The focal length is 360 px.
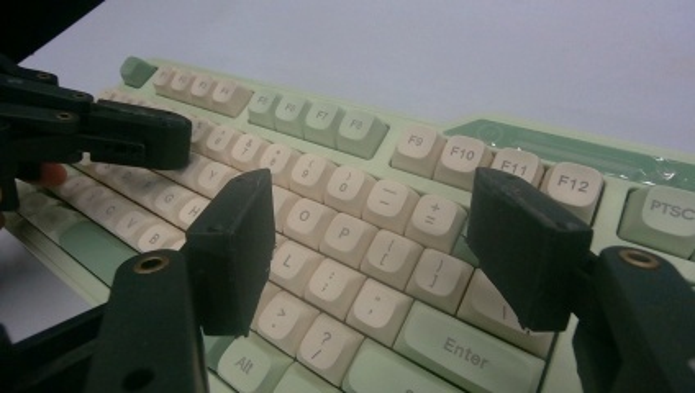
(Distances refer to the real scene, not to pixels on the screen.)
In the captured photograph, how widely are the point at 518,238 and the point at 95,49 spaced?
430mm

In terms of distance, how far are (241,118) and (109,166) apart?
0.078 metres

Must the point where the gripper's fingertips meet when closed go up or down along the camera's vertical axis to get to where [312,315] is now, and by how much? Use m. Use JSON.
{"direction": "down", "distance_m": 0.035}

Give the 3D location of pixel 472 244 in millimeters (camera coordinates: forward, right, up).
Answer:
(98, 35, -13)

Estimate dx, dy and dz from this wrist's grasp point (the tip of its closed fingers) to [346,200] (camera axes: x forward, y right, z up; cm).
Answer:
(2.9, -0.9, 0.5)

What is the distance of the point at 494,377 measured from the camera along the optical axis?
0.100m

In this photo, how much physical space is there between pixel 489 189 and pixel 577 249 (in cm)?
2.5

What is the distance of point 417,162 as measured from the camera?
14.1 centimetres

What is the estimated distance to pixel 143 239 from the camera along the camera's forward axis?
16.0 cm

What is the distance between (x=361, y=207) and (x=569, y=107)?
127 mm

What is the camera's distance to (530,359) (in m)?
0.102

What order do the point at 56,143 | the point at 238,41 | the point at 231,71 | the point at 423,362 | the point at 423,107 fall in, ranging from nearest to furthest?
the point at 423,362 < the point at 56,143 < the point at 423,107 < the point at 231,71 < the point at 238,41

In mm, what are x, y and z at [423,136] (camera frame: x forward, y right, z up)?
(143, 31, 24)

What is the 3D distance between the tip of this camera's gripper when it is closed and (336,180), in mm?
38

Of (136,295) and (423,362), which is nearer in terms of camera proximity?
(136,295)

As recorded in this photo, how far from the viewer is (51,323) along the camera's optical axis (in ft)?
0.607

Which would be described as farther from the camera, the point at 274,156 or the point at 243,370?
the point at 274,156

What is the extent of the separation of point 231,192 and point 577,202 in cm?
10.6

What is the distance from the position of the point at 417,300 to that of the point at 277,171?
0.081 meters

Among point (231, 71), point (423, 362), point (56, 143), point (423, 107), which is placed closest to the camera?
point (423, 362)

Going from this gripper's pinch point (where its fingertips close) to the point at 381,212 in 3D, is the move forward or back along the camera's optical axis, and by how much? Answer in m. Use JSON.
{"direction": "forward", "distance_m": 0.022}

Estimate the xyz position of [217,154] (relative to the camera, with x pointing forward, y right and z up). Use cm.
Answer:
(17.7, -6.5, 2.1)

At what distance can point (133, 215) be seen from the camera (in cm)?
17.1

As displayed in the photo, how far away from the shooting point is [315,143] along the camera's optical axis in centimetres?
17.0

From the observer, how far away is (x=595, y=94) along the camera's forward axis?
18.2 centimetres

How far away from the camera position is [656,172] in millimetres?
120

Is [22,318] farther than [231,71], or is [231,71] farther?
[231,71]
